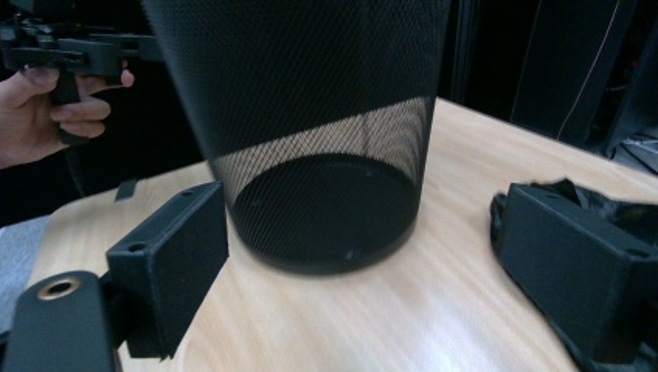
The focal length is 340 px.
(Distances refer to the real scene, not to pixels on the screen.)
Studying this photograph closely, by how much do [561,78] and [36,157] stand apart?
1.54 meters

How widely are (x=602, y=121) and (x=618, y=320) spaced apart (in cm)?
165.7

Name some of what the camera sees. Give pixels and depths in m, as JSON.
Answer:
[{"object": "bag", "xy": [596, 203], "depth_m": 0.307}, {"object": "wastebasket", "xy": [311, 132], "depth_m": 0.216}]

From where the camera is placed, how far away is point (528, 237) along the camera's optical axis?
0.08 meters

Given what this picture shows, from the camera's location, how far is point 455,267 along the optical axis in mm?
282

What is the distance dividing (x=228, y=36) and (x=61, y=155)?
1.21m

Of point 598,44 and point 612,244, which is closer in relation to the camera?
point 612,244

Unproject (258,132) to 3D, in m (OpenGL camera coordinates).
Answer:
(-0.045, 0.034, -0.217)

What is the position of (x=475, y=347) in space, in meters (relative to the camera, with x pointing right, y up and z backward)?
(0.098, -0.109, -0.224)

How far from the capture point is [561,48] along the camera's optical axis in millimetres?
1215

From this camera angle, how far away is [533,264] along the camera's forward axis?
0.08 metres

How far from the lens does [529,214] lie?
0.08m

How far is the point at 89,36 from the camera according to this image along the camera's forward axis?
1.019ft

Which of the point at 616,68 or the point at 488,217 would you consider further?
the point at 616,68

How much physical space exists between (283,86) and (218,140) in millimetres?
66

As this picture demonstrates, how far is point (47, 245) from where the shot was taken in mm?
358

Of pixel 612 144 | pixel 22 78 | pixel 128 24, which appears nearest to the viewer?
pixel 22 78

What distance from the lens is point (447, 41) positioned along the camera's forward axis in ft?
4.46
